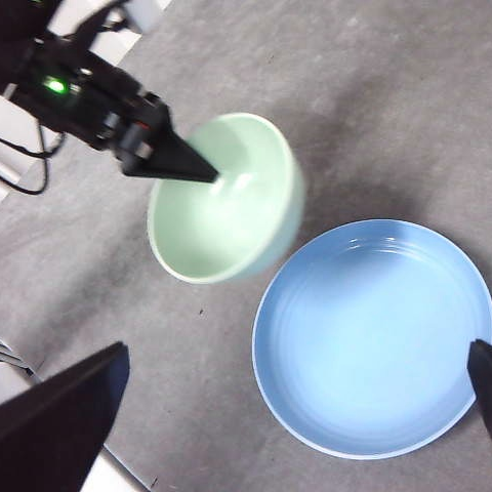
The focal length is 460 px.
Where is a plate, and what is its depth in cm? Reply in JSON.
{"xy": [372, 337], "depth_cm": 38.4}
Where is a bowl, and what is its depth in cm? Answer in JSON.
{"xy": [223, 205], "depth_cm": 42.5}
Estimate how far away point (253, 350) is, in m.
0.393
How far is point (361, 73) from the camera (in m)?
0.554
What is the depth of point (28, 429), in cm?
8.4
